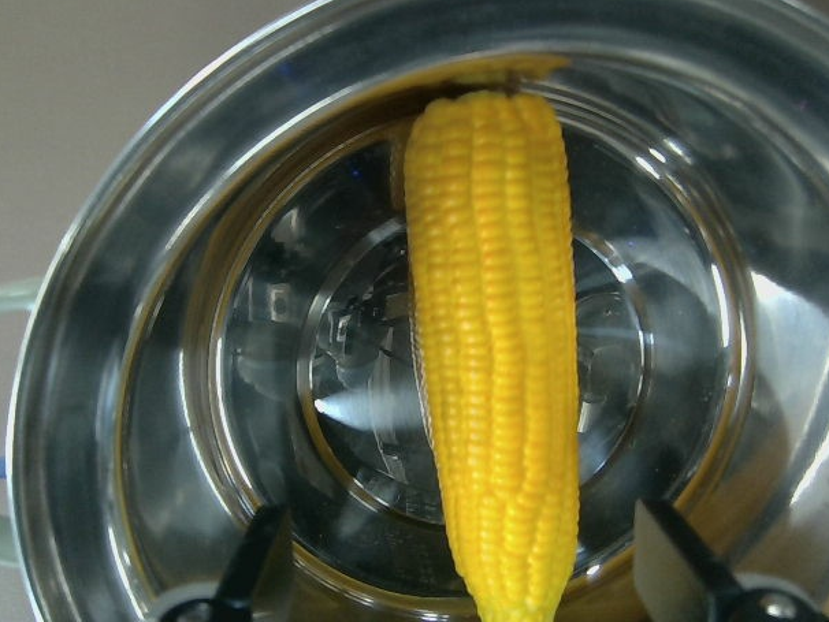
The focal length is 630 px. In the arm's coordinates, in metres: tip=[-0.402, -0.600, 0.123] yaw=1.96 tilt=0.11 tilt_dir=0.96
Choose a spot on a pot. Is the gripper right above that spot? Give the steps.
Pot: pixel (216, 375)
Going straight down, the gripper lands at: (444, 465)
Offset right in the picture ≈ -0.071 m
Offset up in the picture ≈ 0.025 m
Picture right, in the arm's axes = (cos(yaw), sin(yaw)) = (cos(1.96), sin(1.96)) = (-0.379, 0.925)
Picture up, in the arm's axes = (-sin(yaw), cos(yaw)) = (-0.925, -0.379)
Move = offset right × picture right + offset up × picture up = -0.071 × (-0.379, 0.925) + 0.025 × (-0.925, -0.379) = (0.004, -0.075) m
Target = tip + move = (-0.402, -0.600) + (0.004, -0.075) = (-0.398, -0.675) m
Length of the move = √(0.004² + (-0.075)²) = 0.075 m
Lined up (within 0.02 m)? 0.075 ≥ 0.02, so no
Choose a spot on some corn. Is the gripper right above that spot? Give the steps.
Corn: pixel (486, 192)
Going straight down, the gripper lands at: (444, 465)
Offset right in the picture ≈ 0.010 m
Offset up in the picture ≈ 0.082 m
Picture right, in the arm's axes = (cos(yaw), sin(yaw)) = (cos(1.96), sin(1.96)) = (-0.379, 0.925)
Picture up, in the arm's axes = (-sin(yaw), cos(yaw)) = (-0.925, -0.379)
Move = offset right × picture right + offset up × picture up = 0.010 × (-0.379, 0.925) + 0.082 × (-0.925, -0.379) = (-0.080, -0.022) m
Target = tip + move = (-0.402, -0.600) + (-0.080, -0.022) = (-0.482, -0.622) m
Length of the move = √((-0.080)² + (-0.022)²) = 0.083 m
Lined up (within 0.02 m)? 0.083 ≥ 0.02, so no
